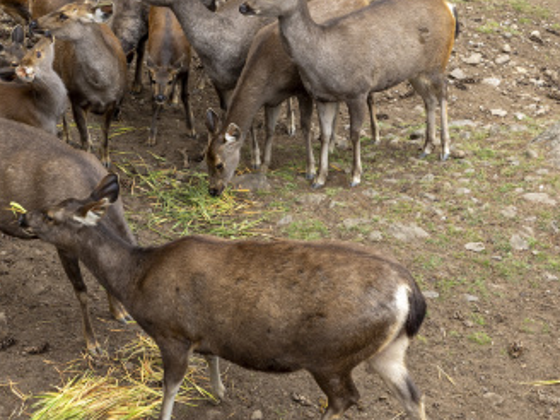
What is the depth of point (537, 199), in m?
8.68
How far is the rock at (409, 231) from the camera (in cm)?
836.3
